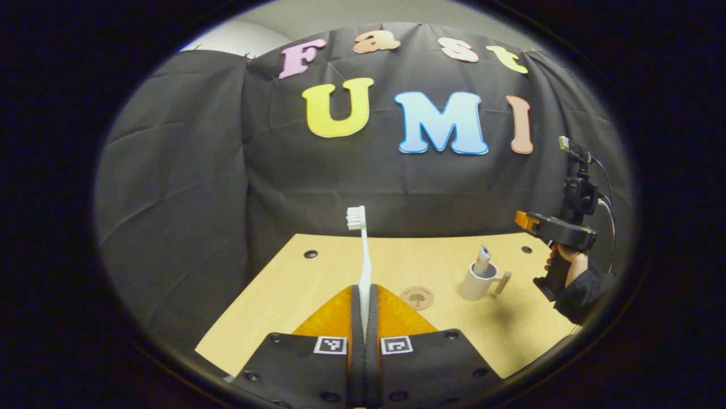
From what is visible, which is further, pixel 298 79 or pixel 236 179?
pixel 236 179

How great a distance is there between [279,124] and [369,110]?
49.2cm

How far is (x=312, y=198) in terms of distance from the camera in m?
0.92

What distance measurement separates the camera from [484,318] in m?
0.33

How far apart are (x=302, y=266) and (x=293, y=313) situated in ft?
0.88

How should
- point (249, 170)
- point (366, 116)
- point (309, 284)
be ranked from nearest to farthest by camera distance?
point (309, 284) → point (366, 116) → point (249, 170)

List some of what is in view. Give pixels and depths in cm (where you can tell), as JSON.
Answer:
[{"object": "toothpaste tube", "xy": [482, 261]}, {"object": "white cup", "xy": [475, 282], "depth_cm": 39.3}, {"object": "white toothbrush", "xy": [366, 276]}, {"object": "dark sleeve", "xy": [584, 287]}, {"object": "round coaster", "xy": [417, 297], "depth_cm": 48.3}]

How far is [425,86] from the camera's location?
0.60 metres

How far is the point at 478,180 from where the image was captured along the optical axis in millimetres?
711

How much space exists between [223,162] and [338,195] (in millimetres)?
710

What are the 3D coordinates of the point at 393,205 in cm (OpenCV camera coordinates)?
(14.2, -3.4, 84.9)

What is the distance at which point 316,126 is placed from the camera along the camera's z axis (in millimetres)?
778

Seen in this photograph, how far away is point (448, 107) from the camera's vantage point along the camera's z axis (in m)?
0.62

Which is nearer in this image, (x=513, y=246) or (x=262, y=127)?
(x=513, y=246)

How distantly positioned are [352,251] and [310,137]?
2.138 ft

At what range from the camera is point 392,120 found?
2.323 ft

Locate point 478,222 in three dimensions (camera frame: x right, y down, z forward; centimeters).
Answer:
(58.0, 6.5, 78.2)

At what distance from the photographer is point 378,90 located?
25.98 inches
